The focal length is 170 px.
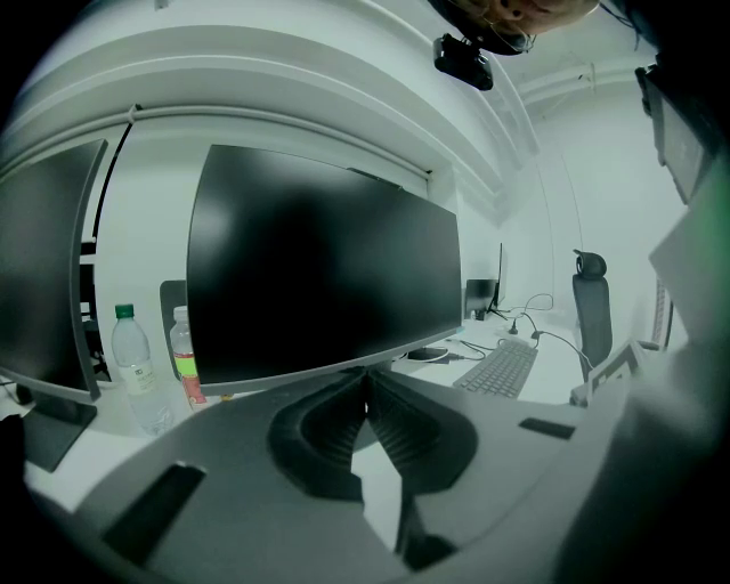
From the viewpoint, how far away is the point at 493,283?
1.123m

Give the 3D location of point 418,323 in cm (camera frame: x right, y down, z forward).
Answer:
(10.1, 6.3, 32.2)

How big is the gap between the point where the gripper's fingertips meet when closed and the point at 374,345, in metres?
0.161

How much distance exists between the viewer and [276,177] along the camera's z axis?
18.4 cm

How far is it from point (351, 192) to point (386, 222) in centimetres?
7.6

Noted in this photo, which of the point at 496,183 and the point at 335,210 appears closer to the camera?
the point at 335,210

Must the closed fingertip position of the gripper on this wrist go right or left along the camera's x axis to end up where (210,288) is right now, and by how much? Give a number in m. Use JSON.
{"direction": "left", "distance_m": 0.177}

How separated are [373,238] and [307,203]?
11.2cm

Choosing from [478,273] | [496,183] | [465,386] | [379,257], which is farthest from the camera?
[496,183]

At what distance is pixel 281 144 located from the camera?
0.548 m

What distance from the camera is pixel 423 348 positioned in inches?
20.67

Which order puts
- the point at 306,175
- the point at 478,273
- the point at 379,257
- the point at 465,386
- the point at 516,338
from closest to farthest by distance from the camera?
the point at 306,175 → the point at 379,257 → the point at 465,386 → the point at 516,338 → the point at 478,273

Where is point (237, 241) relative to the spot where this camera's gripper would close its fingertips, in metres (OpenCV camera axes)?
(-0.153, -0.110, 0.055)

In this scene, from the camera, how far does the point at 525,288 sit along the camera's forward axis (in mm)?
1321

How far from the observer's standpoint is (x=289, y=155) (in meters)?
0.191

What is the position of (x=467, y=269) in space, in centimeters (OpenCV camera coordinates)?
(65.7, -13.6, 102.1)

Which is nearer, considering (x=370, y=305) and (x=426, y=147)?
(x=370, y=305)

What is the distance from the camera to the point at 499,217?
145.0cm

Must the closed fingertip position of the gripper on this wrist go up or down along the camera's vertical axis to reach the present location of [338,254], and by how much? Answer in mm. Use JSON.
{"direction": "up", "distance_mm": 103}

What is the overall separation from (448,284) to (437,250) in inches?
3.45

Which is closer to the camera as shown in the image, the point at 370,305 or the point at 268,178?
the point at 268,178

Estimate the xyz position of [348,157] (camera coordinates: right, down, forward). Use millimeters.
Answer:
(-86, -657, 726)

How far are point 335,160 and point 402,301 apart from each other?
0.774m

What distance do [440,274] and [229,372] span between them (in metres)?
0.407

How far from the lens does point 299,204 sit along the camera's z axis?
0.202 m

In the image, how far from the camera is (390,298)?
28.5 cm

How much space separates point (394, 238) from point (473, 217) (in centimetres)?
121.2
